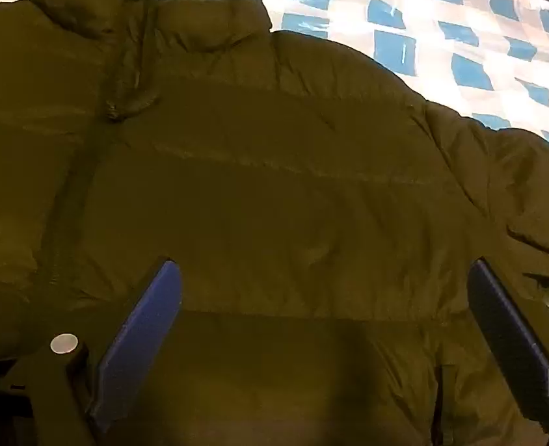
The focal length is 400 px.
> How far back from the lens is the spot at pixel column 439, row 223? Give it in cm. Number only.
21.6
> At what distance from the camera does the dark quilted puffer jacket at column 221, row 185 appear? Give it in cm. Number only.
19.8
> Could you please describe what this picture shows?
A dark olive-brown quilted jacket lies on a blue and white patterned surface, with the gripper's dark fingers reaching in at the lower left and right.
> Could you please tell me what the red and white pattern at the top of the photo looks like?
The pattern is actually blue and white, and it looks like a check of blue patches on white.
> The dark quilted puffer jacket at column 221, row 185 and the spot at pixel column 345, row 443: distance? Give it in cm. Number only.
13.1
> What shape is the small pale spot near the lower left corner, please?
It is round, or slightly oval.
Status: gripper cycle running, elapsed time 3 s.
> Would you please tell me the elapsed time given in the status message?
The elapsed time is 3 s.
